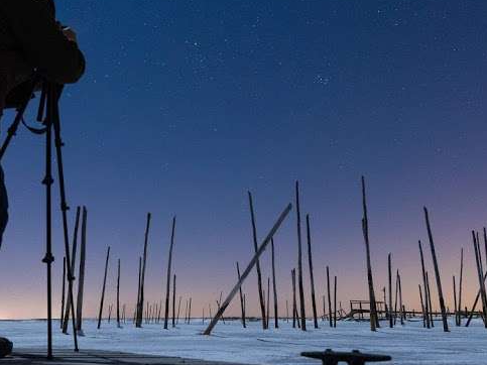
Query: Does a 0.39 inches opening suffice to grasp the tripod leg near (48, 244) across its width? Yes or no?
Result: No
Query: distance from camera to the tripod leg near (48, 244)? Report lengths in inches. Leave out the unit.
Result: 98.0
